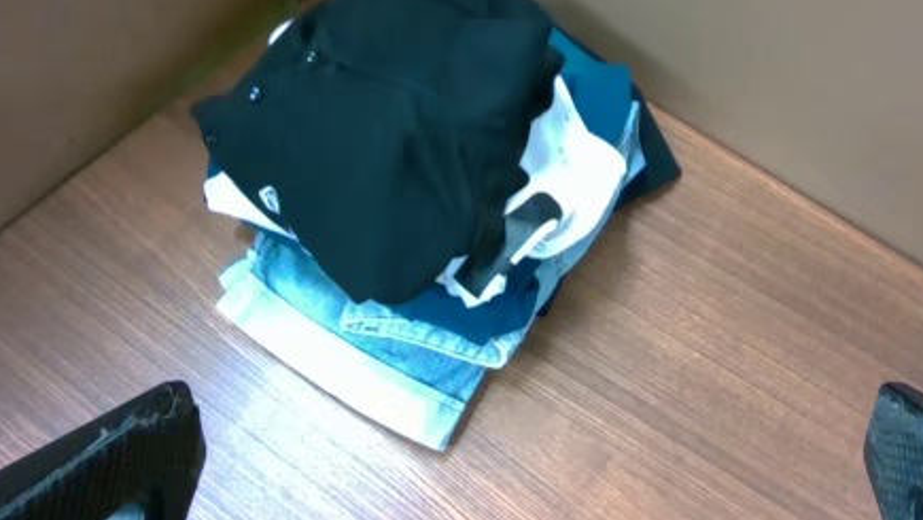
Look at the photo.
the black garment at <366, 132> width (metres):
0.198
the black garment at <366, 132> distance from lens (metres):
0.387
